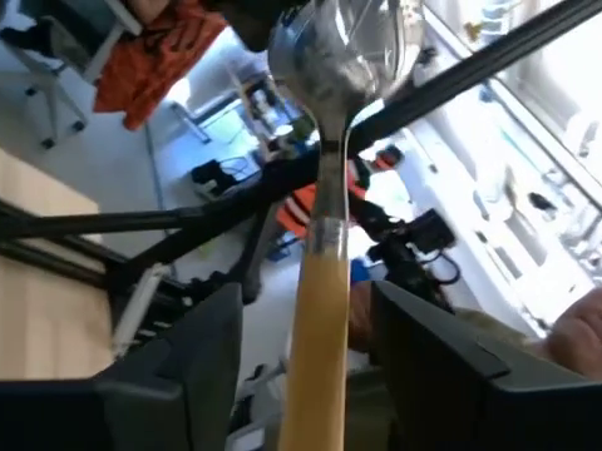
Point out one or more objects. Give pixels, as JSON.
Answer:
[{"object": "silver bowl", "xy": [346, 50]}]

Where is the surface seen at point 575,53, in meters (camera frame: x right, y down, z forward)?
(2.128, -1.346, 3.336)

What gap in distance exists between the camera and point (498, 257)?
4210 millimetres

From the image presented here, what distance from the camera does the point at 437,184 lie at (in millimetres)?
4460

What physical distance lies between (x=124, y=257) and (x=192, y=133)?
419.6cm

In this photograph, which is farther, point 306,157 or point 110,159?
point 110,159

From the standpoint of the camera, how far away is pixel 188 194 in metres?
3.55

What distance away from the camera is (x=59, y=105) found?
2287mm

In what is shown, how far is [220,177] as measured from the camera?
371.7cm

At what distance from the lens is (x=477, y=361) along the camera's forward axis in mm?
66

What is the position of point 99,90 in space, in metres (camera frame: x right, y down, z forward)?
(-1.103, -0.740, 2.141)

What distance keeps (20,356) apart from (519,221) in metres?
4.43

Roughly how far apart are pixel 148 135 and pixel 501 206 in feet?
11.41

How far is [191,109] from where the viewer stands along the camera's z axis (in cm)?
465.3

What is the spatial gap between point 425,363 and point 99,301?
645 millimetres

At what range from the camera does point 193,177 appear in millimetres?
3808

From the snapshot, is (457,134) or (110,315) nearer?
(110,315)

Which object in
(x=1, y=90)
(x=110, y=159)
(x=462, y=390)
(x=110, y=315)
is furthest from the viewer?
(x=110, y=159)
